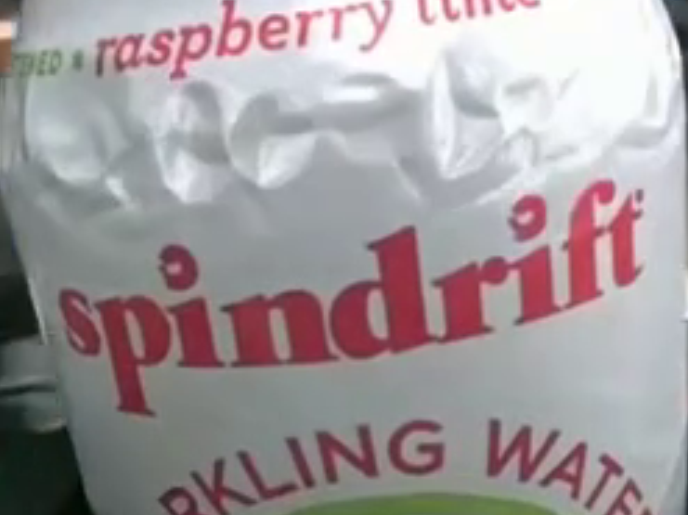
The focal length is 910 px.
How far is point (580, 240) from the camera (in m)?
0.068
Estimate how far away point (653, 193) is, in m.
0.074
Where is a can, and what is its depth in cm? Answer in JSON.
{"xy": [344, 176], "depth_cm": 6.2}
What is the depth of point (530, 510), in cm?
7.3
